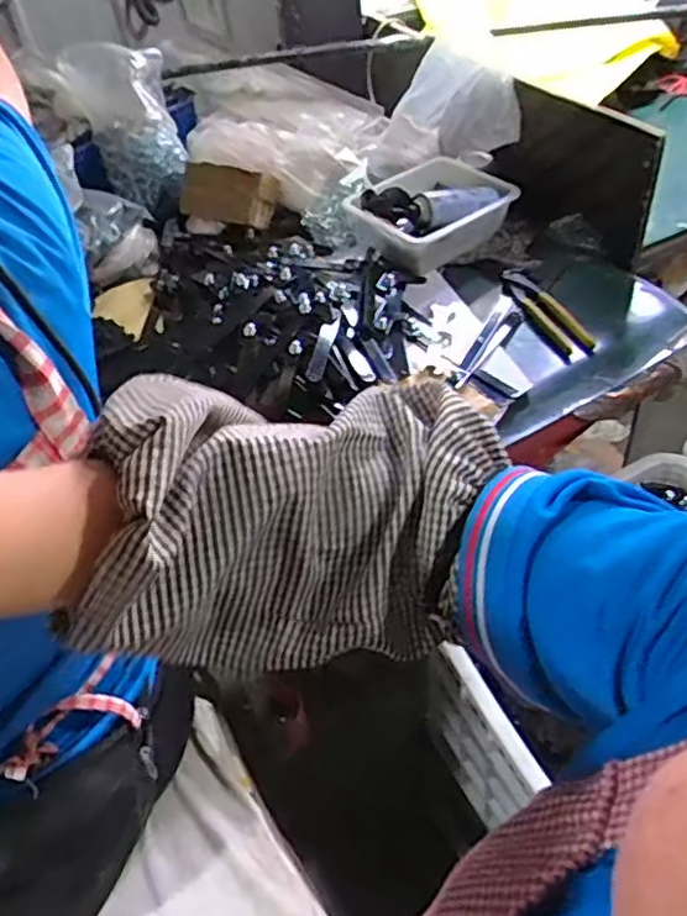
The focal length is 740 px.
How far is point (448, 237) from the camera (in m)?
1.201
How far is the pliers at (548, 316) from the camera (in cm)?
109.5
